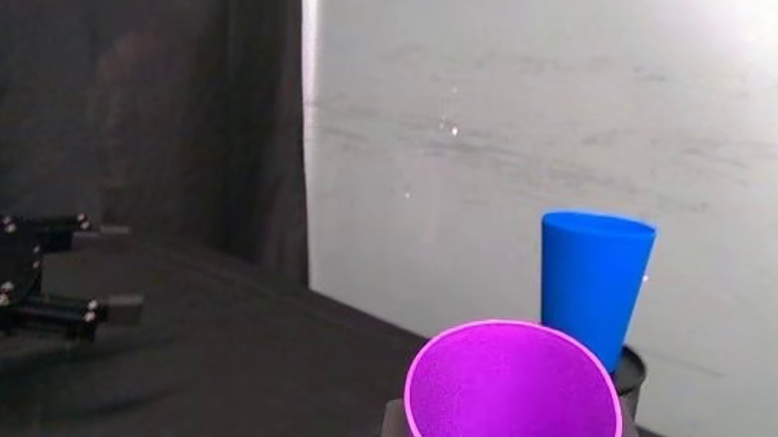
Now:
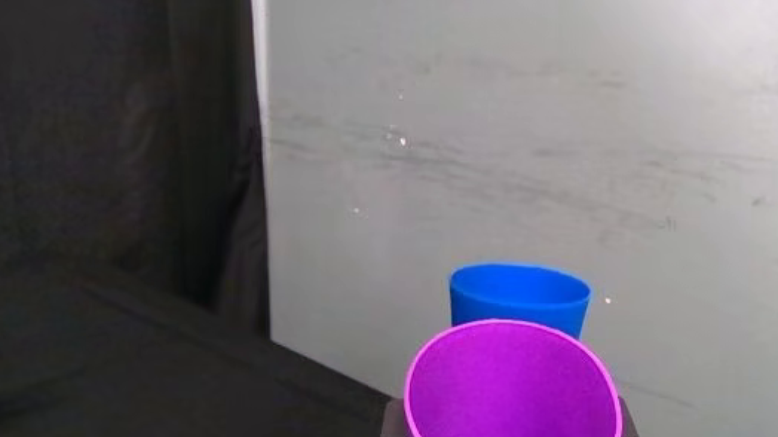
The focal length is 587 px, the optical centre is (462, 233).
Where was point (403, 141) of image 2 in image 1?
[454, 131]
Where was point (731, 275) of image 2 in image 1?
[761, 254]
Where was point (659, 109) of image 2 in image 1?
[699, 101]
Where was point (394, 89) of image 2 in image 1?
[448, 83]
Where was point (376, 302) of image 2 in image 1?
[423, 281]
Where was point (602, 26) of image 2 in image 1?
[646, 26]
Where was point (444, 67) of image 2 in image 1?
[497, 63]
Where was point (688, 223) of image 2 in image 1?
[722, 206]
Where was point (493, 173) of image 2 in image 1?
[540, 160]
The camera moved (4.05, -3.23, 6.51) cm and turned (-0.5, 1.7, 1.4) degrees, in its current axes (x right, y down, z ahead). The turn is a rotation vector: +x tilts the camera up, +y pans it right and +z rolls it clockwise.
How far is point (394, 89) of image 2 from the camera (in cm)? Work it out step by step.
In image 1: (448, 83)
Lens distortion: small
Corrected for the turn = (448, 83) rotated by (0.5, -1.7, -1.4) degrees = (427, 78)
Disparity in x = 427 − 394 = 33 px
Pixels from centre = 427 − 462 = -35 px
Depth = (focal length × move right − pixels from centre × move ahead) / disparity = (587 × 4.05 − (-35) × 6.51) / 33 = (2377.35 − (-227.85)) / 33 = 2605.2 / 33 = 78.9 cm
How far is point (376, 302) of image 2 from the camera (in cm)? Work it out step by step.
In image 1: (423, 281)
Lens distortion: small
Corrected for the turn = (423, 281) rotated by (0.5, -1.7, -1.4) degrees = (407, 277)
Disparity in x = 407 − 376 = 31 px
Pixels from centre = 407 − 462 = -55 px
Depth = (focal length × move right − pixels from centre × move ahead) / disparity = (587 × 4.05 − (-55) × 6.51) / 31 = (2377.35 − (-358.05)) / 31 = 2735.4 / 31 = 88.2 cm
